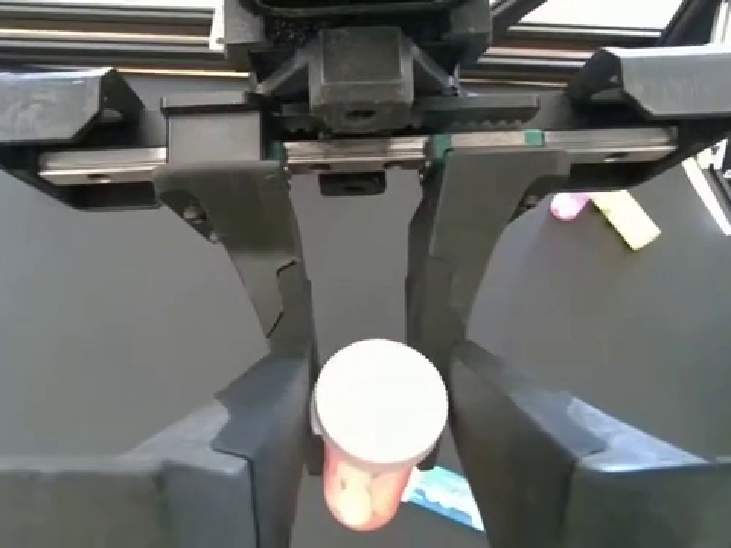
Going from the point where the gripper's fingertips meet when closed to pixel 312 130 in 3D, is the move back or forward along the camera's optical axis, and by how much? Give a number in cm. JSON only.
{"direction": "forward", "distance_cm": 2.2}

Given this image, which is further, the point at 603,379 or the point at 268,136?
the point at 603,379

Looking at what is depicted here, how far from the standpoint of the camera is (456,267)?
120mm

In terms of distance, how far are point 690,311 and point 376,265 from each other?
23.0cm

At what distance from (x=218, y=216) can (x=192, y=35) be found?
42.5 centimetres

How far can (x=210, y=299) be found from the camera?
332 millimetres

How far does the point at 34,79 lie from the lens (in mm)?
103

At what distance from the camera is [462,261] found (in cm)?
12.1

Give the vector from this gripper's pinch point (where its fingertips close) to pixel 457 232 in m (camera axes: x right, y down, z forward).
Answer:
(0.020, -0.030, 0.010)

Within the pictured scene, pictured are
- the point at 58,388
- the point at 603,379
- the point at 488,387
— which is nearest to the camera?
the point at 488,387

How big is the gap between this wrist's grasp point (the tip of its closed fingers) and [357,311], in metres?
0.231

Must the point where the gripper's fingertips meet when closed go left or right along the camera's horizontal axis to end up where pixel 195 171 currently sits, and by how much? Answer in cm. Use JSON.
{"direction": "left", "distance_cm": 4.0}

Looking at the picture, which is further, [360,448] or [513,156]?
[513,156]

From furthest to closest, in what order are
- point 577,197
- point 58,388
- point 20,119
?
point 577,197 → point 58,388 → point 20,119

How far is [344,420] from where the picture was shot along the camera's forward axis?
95 millimetres

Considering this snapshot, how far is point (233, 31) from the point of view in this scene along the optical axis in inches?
4.33

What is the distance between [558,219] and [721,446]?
0.186 m

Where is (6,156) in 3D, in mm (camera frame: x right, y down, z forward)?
(-86, -28, 111)

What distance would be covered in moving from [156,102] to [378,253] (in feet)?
0.798

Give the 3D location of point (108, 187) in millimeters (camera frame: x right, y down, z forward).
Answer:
(-80, -27, 148)

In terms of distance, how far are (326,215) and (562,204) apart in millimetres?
188

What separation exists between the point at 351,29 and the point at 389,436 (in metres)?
0.088

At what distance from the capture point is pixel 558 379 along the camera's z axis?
33.1cm

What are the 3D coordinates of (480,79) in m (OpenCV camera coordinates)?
(0.108, -0.184, 0.477)

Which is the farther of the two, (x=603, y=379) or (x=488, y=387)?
(x=603, y=379)

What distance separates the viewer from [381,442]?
0.093 meters

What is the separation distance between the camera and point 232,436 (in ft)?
0.205
